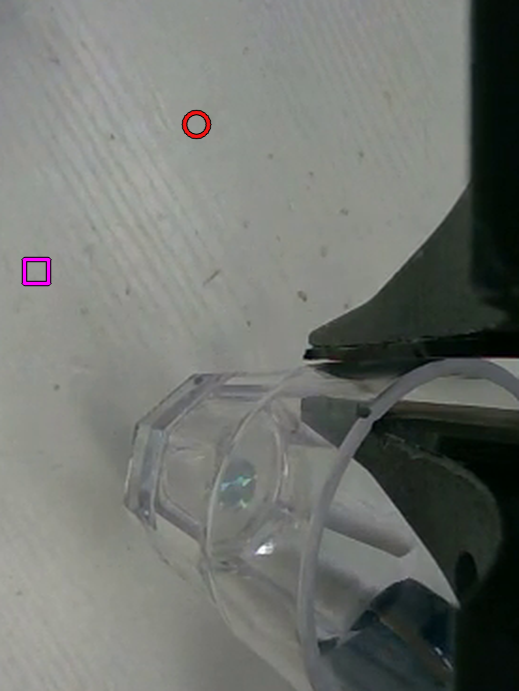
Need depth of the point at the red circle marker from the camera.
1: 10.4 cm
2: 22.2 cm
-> 2
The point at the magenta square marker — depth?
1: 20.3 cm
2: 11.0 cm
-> 1
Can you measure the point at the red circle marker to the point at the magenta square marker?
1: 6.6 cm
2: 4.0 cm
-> 1
